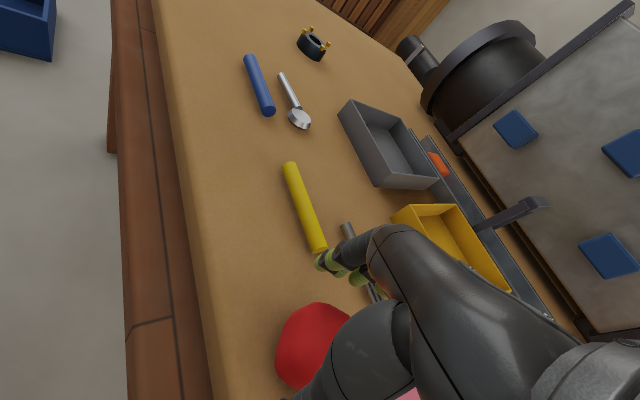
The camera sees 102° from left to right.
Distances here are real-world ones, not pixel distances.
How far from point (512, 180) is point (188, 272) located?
0.80 m

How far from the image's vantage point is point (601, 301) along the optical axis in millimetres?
582

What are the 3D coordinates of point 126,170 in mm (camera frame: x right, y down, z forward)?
(-210, -32, 283)

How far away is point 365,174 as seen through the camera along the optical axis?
1.548 feet

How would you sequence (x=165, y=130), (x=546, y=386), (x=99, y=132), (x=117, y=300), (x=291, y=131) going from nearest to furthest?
(x=546, y=386) → (x=165, y=130) → (x=291, y=131) → (x=117, y=300) → (x=99, y=132)

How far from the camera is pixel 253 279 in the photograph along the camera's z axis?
0.24 meters

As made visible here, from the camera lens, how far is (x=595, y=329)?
0.59 meters

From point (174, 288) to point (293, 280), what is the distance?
0.11 m

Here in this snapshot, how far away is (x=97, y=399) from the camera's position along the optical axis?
2.222 ft

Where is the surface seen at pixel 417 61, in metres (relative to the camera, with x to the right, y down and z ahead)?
(0.992, -1.410, 2.654)

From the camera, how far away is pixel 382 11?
333.3 cm

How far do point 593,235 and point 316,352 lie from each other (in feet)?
2.45

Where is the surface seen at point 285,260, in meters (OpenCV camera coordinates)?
(-0.036, 0.064, 0.276)

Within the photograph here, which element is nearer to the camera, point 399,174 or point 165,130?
point 165,130

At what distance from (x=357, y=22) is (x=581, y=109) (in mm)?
3430

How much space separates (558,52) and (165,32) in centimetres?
84.5

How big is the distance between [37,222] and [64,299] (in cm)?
26.0

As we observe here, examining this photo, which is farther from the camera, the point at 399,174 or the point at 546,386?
the point at 399,174

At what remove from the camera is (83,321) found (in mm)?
739

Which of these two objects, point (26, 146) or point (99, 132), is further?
point (99, 132)

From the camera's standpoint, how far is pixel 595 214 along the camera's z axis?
0.59 meters

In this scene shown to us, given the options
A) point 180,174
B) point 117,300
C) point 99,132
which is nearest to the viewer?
point 180,174

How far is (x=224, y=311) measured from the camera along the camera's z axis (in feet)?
0.71
